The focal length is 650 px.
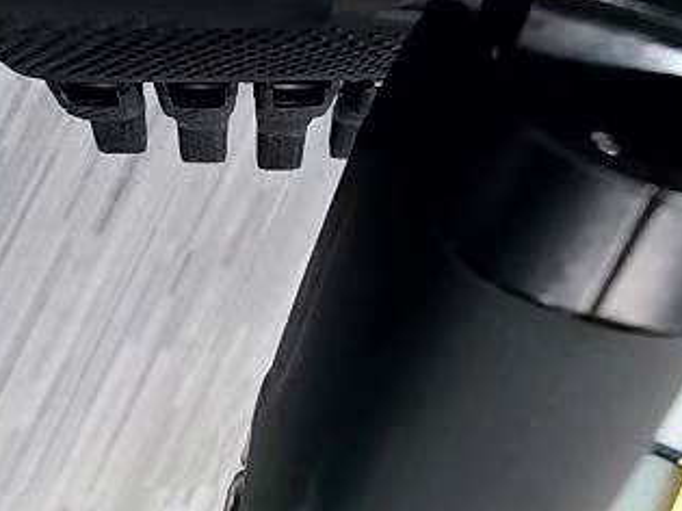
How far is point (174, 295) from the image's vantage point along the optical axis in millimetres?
1127

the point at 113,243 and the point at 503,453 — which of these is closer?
the point at 503,453

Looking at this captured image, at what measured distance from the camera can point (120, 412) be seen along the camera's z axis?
3.648 ft

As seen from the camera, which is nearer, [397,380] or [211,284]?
[397,380]

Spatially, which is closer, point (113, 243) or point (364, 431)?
point (364, 431)

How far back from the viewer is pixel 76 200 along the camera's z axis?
0.858 metres

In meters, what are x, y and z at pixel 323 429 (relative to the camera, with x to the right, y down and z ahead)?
(-0.002, 0.019, 0.072)

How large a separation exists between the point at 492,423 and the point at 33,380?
972mm

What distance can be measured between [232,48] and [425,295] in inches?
1.91

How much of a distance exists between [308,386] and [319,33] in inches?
1.68

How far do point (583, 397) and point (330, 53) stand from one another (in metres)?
0.055

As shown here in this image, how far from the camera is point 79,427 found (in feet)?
3.402

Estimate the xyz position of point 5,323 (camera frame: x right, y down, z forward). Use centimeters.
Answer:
(-44.3, 9.3, 83.0)

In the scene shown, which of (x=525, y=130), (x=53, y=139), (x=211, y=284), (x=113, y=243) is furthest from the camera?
(x=211, y=284)

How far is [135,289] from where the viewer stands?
1029mm

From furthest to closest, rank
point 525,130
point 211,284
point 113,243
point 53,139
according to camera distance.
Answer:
point 211,284 > point 113,243 > point 53,139 > point 525,130

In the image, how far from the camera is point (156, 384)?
46.36 inches

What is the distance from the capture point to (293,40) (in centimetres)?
8.5

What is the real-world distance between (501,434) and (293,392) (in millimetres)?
22

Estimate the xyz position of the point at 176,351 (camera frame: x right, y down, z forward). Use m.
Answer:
(-0.301, 0.179, 1.195)

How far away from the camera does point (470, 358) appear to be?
0.206 feet

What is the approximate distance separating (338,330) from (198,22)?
0.036m

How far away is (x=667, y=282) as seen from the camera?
0.060m
